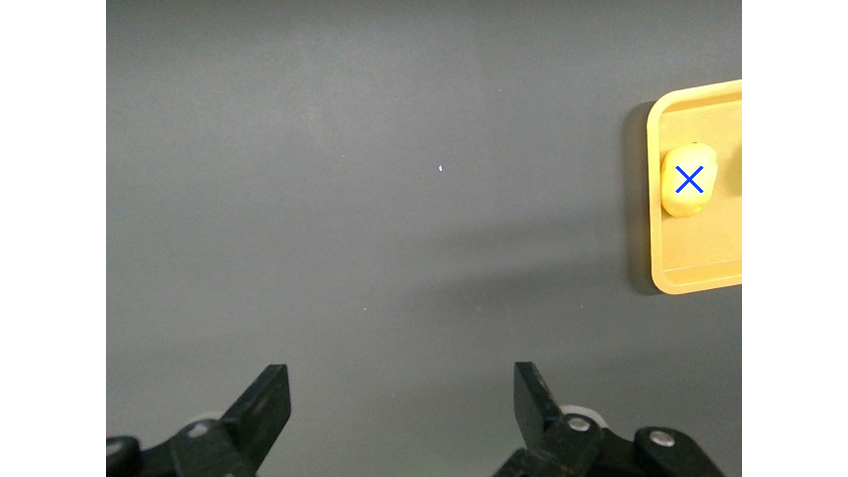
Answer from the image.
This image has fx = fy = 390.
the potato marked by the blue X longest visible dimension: 3.5 inches.
